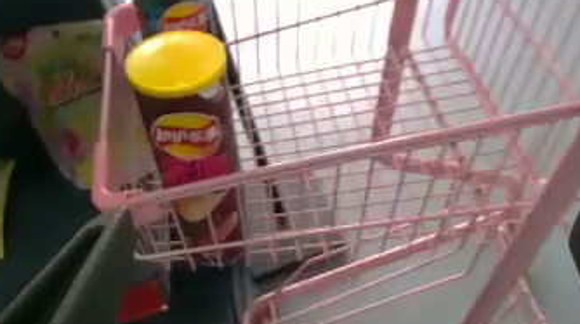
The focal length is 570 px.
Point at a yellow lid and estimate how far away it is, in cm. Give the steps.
Location: (176, 63)
Opposite edges: (125, 64), (224, 64)
Size in pixels = 224 - 125 = 99 px
Physical size ≈ 6.9 cm
Distance from the camera = focal length * physical size / size in pixels = 570 * 6.9 / 99 = 39.7 cm
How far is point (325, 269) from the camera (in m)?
1.246
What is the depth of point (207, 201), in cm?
46.5
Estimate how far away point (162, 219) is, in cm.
50.3
